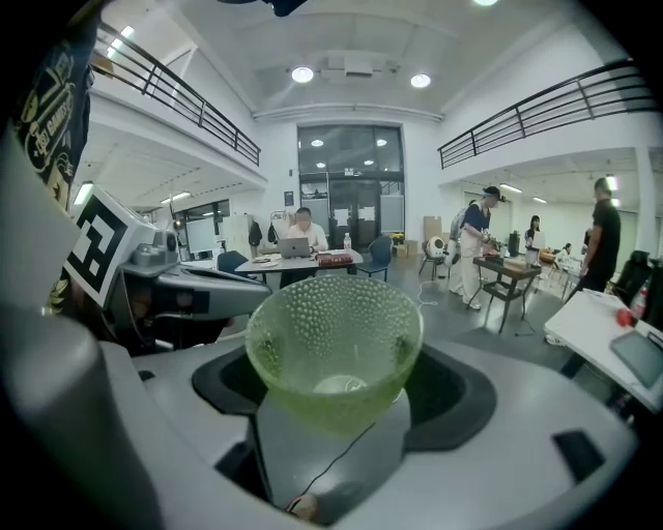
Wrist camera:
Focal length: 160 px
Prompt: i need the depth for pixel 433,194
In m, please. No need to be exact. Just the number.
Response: 4.6

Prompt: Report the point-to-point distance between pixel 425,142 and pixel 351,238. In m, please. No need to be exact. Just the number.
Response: 4.3

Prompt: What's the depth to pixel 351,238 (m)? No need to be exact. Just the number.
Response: 5.2

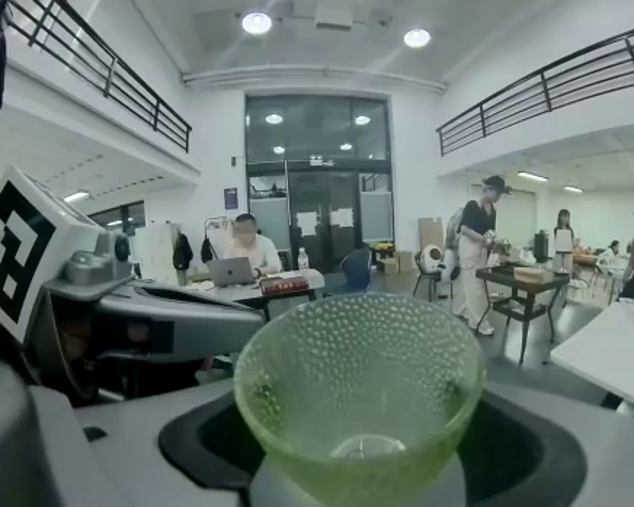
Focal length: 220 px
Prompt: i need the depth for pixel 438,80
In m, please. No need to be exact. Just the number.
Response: 4.4

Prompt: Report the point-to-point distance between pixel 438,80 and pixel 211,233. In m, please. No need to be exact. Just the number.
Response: 6.6

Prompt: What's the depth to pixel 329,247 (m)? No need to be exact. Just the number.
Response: 5.4

